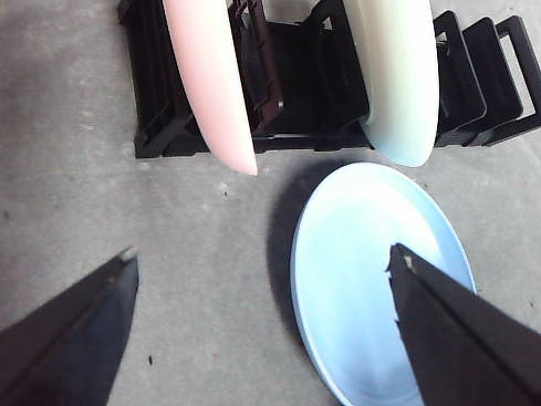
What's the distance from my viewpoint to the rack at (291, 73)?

The depth is 435 millimetres.

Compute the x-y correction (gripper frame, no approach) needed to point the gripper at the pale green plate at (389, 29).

It's 74 millimetres right and 28 millimetres up in the gripper's frame.

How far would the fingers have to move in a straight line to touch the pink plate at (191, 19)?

Looks like 135 millimetres.

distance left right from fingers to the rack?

22 millimetres right.

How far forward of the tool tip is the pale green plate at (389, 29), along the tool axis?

Looks like 202 millimetres.

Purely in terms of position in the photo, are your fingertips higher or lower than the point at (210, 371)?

In the photo, the fingertips appear higher than the point at (210, 371).

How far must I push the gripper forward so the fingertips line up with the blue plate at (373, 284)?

Estimated 240 millimetres.

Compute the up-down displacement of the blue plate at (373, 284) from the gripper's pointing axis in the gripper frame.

Roughly 184 millimetres down.

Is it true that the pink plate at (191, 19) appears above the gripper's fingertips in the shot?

Yes.

